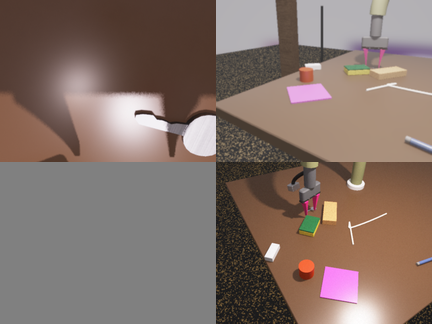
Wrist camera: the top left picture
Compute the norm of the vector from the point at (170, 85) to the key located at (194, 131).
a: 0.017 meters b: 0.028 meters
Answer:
b
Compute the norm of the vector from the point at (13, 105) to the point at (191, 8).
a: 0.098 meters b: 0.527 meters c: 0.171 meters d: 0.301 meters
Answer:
a
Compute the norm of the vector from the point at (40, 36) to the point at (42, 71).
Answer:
0.017 meters
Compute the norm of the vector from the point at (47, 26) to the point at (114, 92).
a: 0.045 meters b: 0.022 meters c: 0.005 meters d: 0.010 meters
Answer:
a
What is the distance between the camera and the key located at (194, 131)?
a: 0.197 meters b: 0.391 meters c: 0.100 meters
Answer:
c
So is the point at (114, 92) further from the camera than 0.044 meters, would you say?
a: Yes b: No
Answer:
a
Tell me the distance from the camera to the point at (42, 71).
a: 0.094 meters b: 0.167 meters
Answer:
a
